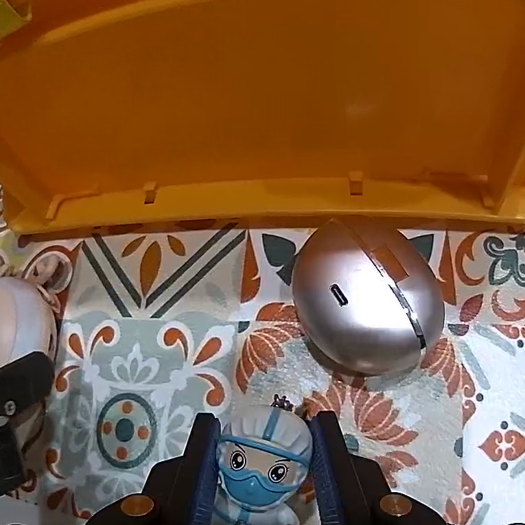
the silver egg-shaped gadget at pixel 365,303, width
Answer in m.
Answer:
0.060m.
Distance of the orange basket at pixel 259,87 from the lens, in m?
Answer:
0.126m.
